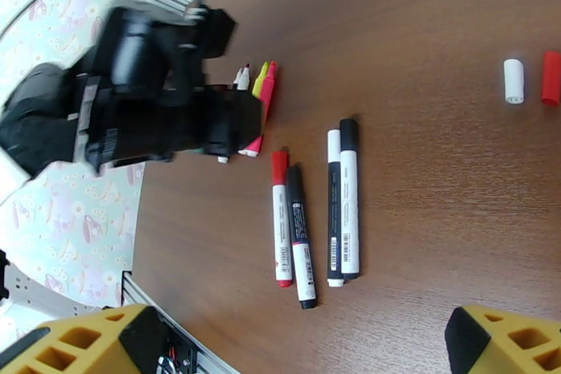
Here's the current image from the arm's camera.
**Shifting the yellow pen @ column 264, row 70 which way, right or left in the camera view, would widen the horizontal gap between it and the white cap @ column 514, row 67? Return JSON.**
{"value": "left"}

**Suppose a fan blew on the white cap @ column 514, row 67 from the side that faces the centre of the picture. Which way would it get pushed, right or left? Return JSON.**
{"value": "right"}

**Is this statement true or false: the yellow pen @ column 264, row 70 is not to the left of the red cap @ column 554, row 61? Return JSON.**
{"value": "false"}

